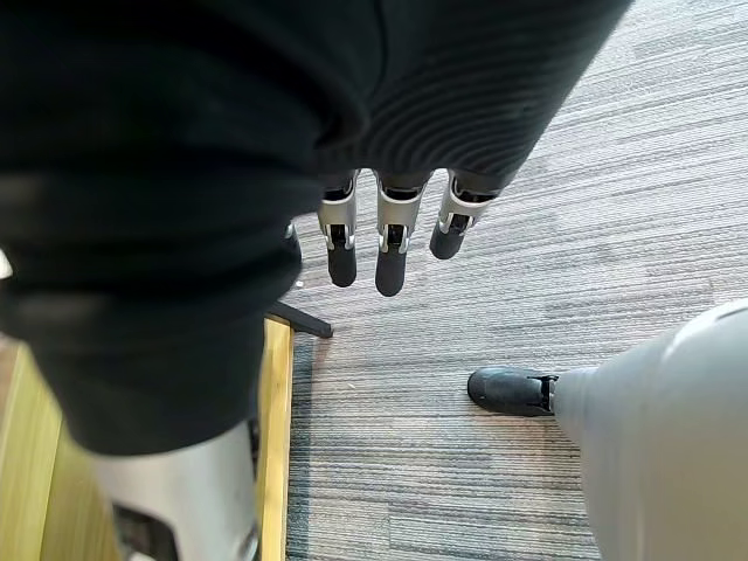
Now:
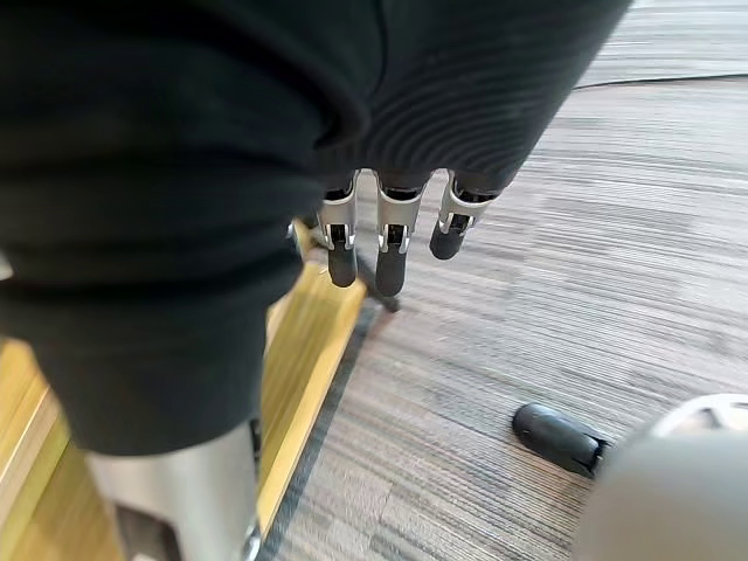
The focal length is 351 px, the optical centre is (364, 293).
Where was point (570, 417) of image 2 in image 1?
[514, 368]
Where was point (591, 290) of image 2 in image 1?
[487, 249]
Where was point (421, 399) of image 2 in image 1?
[383, 408]
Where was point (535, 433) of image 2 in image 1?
[490, 394]
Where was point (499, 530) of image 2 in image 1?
[497, 499]
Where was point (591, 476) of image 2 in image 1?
[551, 412]
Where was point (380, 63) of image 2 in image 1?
on the gripper
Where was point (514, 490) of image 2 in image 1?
[495, 456]
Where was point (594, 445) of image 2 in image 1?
[539, 385]
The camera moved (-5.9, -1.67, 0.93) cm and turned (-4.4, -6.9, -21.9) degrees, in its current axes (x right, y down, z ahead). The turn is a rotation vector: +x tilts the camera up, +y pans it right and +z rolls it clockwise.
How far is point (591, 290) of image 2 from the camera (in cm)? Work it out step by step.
Same point in image 1: (487, 249)
Lens distortion: small
Without the rotation = (487, 249) rotated by (4.4, 6.9, 21.9) degrees = (550, 280)
Parallax in x = 550 - 591 = -41 px
Pixels from centre = 550 - 364 = 186 px
Depth = (focal length · move right - pixels from centre · move ahead) / parallax = (351 · (-5.9) - 186 · 0.93) / (-41) = (-2070.9 - 172.98) / (-41) = -2243.88 / (-41) = 54.7 cm
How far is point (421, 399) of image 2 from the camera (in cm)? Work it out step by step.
Same point in image 1: (383, 408)
Lens distortion: small
Without the rotation = (383, 408) rotated by (4.4, 6.9, 21.9) degrees = (385, 387)
Parallax in x = 385 - 421 = -36 px
Pixels from centre = 385 - 364 = 21 px
Depth = (focal length · move right - pixels from centre · move ahead) / parallax = (351 · (-5.9) - 21 · 0.93) / (-36) = (-2070.9 - 19.53) / (-36) = -2090.43 / (-36) = 58.1 cm
